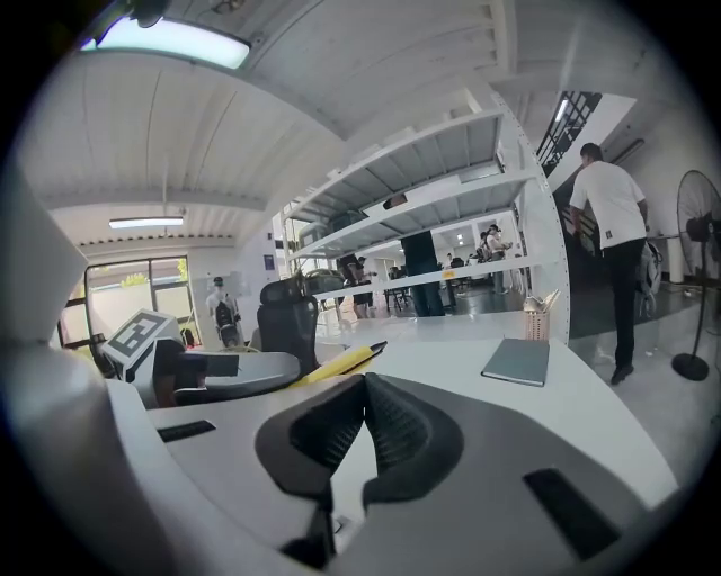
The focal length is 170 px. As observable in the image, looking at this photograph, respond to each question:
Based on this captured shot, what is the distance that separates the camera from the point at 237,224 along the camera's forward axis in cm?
333.2

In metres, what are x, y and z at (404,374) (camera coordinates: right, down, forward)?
(0.124, 0.244, 0.469)

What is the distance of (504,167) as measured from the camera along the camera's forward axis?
0.975 meters

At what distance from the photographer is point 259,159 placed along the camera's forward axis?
1.766 m

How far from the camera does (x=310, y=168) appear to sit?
2.067 metres

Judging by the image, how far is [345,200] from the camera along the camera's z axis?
1555mm

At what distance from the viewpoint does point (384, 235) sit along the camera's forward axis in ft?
5.027

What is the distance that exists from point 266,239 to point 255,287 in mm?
1531

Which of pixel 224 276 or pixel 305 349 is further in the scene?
pixel 224 276

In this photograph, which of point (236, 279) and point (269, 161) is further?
point (236, 279)

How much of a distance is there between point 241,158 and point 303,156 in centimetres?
84.1

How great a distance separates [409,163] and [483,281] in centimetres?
535.1

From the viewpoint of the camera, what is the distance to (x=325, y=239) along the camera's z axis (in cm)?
131.7

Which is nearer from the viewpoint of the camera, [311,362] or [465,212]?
[311,362]

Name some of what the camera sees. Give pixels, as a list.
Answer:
- knife (337, 363)

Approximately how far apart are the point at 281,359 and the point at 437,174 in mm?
1767

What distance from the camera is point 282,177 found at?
227.7 centimetres

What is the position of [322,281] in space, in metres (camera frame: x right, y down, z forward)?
(-0.377, -0.089, 1.584)
